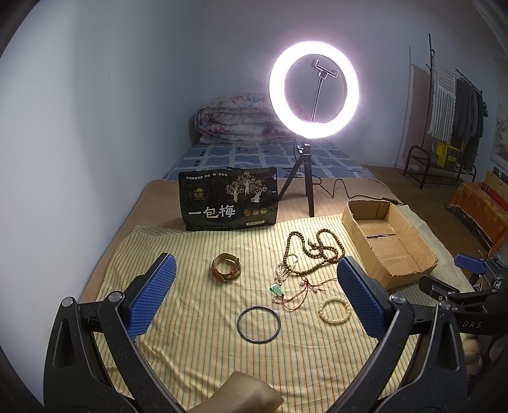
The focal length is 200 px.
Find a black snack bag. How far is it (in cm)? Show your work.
Location: (217, 199)
Edge pixels: (180, 202), (278, 196)
Size in the image = √((278 − 180)² + (202 − 196)²) = 98 px
Physical size ≈ 23.1 cm
Depth = focal length × physical size ÷ size in the image = 200 × 23.1 ÷ 98 = 47.1 cm
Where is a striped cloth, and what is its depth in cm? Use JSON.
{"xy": [193, 346], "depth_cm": 23.0}
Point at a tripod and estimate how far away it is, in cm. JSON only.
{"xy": [305, 158], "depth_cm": 50.6}
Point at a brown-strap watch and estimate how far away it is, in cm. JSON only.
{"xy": [233, 274], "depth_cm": 34.4}
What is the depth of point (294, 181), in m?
0.716
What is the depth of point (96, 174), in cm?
35.9
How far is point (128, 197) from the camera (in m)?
0.519
